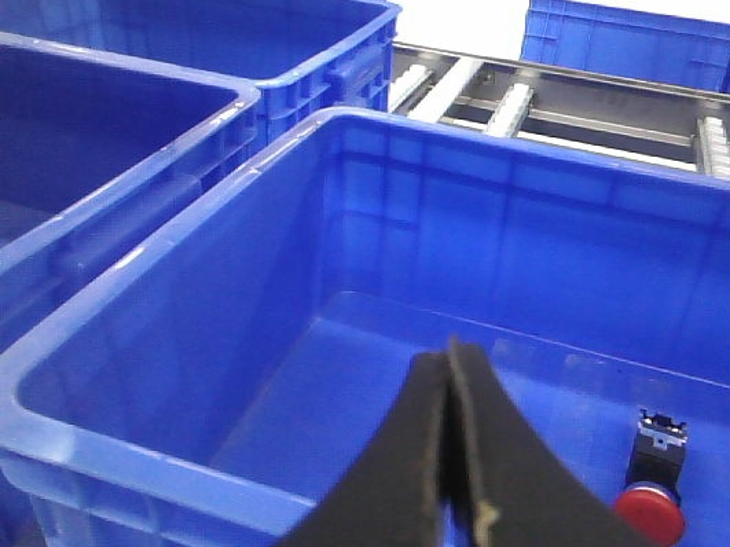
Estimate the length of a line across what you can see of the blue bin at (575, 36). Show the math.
True size ≈ 32.1 cm
Edges: (525, 27), (728, 59)
Size in pixels = sqrt((728 - 525)^2 + (59 - 27)^2) = 206 px
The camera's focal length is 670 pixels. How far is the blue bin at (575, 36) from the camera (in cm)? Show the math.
Distance from the camera = focal length * true size / size in pixels = 670 * 32.1 / 206 = 104.4 cm
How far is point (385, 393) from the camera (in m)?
0.44
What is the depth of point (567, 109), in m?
0.95
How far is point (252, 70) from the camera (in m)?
0.77
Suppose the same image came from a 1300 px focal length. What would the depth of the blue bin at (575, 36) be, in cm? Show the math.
Distance from the camera = focal length * true size / size in pixels = 1300 * 32.1 / 206 = 202.6 cm
